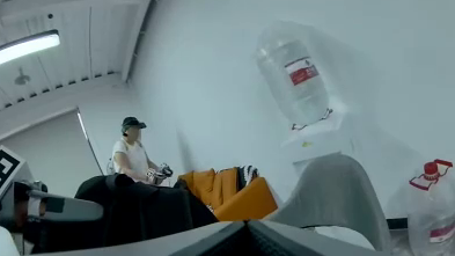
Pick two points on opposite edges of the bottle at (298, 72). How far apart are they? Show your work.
Actual span ≈ 23.0 cm
Edges: (268, 82), (315, 67)
Apparent span = √((315 − 268)² + (82 − 67)²) = 49 px
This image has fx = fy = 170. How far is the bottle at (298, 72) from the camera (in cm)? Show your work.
Distance from the camera = focal length × actual span / apparent span = 170 × 23.0 / 49 = 79.8 cm
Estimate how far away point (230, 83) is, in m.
1.290
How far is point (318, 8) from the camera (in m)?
0.738
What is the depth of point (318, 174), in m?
0.616
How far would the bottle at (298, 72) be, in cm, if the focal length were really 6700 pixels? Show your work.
Distance from the camera = focal length × actual span / apparent span = 6700 × 23.0 / 49 = 3144.9 cm
